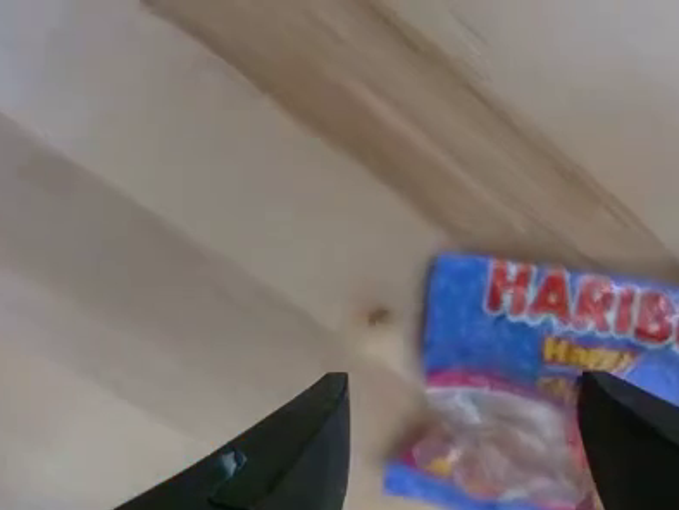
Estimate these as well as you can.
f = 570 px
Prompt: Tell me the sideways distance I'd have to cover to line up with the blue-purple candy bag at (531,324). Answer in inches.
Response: 0.5 in right

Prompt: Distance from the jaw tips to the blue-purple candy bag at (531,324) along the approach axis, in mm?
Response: 17 mm

